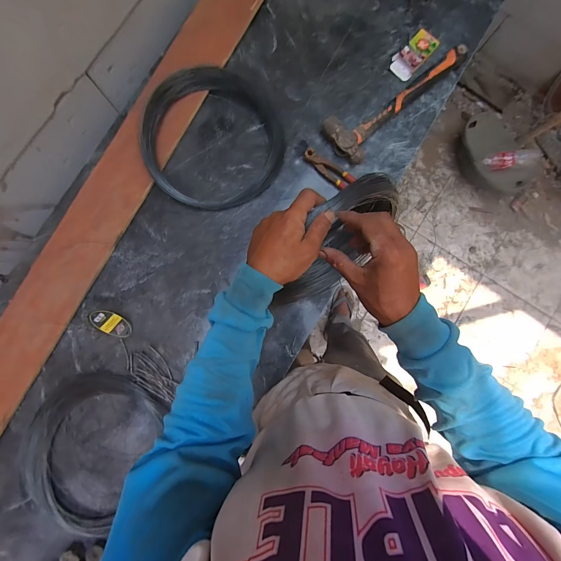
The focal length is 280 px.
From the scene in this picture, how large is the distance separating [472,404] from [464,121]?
1552mm

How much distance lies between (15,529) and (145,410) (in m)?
0.33

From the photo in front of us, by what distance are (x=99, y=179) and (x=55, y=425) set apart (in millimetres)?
514

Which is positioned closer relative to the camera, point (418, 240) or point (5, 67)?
point (5, 67)

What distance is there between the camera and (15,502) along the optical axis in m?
0.56

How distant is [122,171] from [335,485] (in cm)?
67.2

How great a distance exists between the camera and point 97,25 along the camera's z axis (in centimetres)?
59.2

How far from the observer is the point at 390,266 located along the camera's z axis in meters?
0.29

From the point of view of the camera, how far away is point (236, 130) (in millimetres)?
635

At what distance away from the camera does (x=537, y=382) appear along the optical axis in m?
1.32

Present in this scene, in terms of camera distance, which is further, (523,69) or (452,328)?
(523,69)

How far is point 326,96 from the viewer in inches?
25.07

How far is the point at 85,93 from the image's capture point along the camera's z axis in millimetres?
654

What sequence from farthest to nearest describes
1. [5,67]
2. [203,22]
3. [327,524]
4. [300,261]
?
1. [203,22]
2. [5,67]
3. [300,261]
4. [327,524]

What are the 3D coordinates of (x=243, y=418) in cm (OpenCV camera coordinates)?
(-4.6, 17.3, 35.5)

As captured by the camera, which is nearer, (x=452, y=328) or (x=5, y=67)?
(x=452, y=328)

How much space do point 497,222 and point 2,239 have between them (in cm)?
188.4

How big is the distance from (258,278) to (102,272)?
463mm

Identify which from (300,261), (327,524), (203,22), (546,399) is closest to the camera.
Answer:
(327,524)

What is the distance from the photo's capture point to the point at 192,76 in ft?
1.90

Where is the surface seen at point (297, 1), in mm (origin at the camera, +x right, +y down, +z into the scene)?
(39, -644, 656)

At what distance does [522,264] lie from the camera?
1.39 m

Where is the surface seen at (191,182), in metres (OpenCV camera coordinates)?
(-0.196, -0.216, 0.625)
